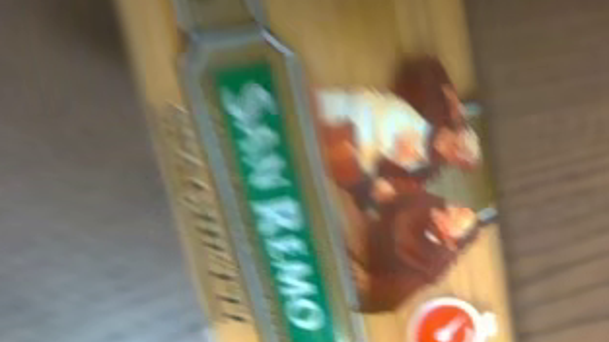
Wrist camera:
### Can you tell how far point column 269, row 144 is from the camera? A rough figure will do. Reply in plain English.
Point column 269, row 144 is at a depth of 139 mm.

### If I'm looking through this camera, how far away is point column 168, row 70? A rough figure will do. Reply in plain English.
From where the picture was taken, point column 168, row 70 is about 145 mm away.

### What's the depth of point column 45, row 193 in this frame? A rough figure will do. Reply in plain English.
Point column 45, row 193 is at a depth of 174 mm.

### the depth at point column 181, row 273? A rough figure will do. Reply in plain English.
From the viewpoint of this photo, point column 181, row 273 is 182 mm away.

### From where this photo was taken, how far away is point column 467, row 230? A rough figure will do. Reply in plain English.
The camera is separated from point column 467, row 230 by 150 mm.

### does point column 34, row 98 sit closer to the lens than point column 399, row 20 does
no

